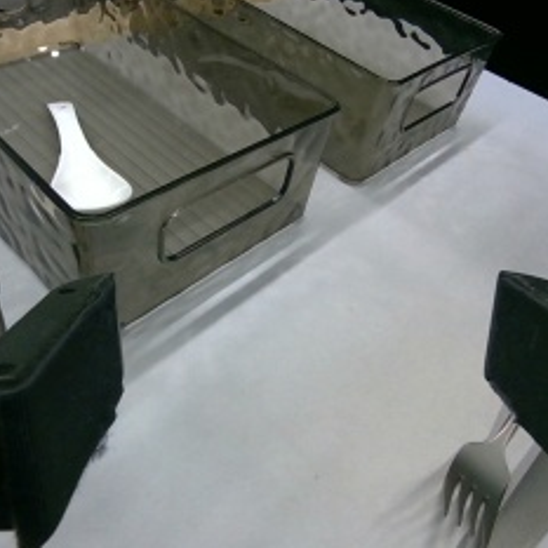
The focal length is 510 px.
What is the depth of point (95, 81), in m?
0.377
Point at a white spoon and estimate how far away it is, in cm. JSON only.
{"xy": [90, 186], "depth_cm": 27.7}
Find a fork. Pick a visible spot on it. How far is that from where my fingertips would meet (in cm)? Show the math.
Where the fingertips would meet: at (312, 295), depth ≈ 11.2 cm
Fork: at (478, 471), depth ≈ 21.8 cm
Forward = object depth − fingertip depth = 21.8 − 11.2 = 10.6 cm
Right of the fingertips ≈ 8.2 cm
Down from the fingertips ≈ 8.2 cm
Straight-line distance = √(forward² + right² + down²) = √(10.6² + 8.2² + 8.2²) = 15.7 cm
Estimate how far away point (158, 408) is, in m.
0.216
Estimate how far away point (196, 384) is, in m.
0.226
